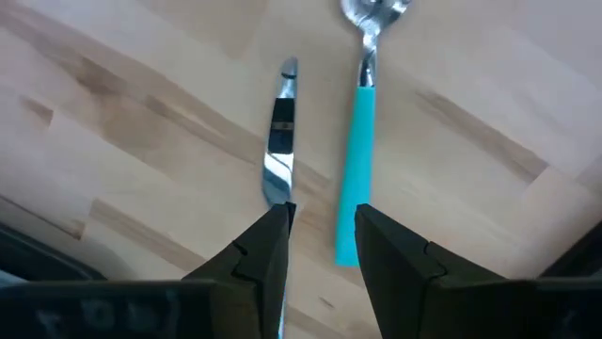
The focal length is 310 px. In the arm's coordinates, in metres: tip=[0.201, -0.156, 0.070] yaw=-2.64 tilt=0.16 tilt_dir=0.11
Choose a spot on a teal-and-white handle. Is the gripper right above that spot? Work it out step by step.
Teal-and-white handle: at (360, 146)
Where the gripper would land: (337, 160)
Offset right in the image ≈ 0.014 m
Offset up in the image ≈ 0.012 m
Image right, in the arm's axes = (cos(yaw), sin(yaw)) = (cos(-2.64), sin(-2.64)) = (-0.877, -0.481)
Image up, in the arm's axes = (-sin(yaw), cos(yaw)) = (0.481, -0.877)
Move = offset right × image right + offset up × image up = 0.014 × (-0.877, -0.481) + 0.012 × (0.481, -0.877) = (-0.007, -0.017) m
Goal = tip + move = (0.201, -0.156) + (-0.007, -0.017) = (0.194, -0.173) m
Distance to move = √((-0.007)² + (-0.017)²) = 0.018 m
Lined up (within 0.02 m)? 0.018 < 0.02, so yes
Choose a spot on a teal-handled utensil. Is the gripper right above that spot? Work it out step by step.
Teal-handled utensil: at (371, 14)
Where the gripper would land: (337, 160)
Offset right in the image ≈ 0.016 m
Offset up in the image ≈ 0.081 m
Image right, in the arm's axes = (cos(yaw), sin(yaw)) = (cos(-2.64), sin(-2.64)) = (-0.877, -0.481)
Image up, in the arm's axes = (-sin(yaw), cos(yaw)) = (0.481, -0.877)
Move = offset right × image right + offset up × image up = 0.016 × (-0.877, -0.481) + 0.081 × (0.481, -0.877) = (0.025, -0.079) m
Goal = tip + move = (0.201, -0.156) + (0.025, -0.079) = (0.226, -0.235) m
Distance to move = √(0.025² + (-0.079)²) = 0.083 m
Lined up (within 0.02 m)? 0.083 ≥ 0.02, so no
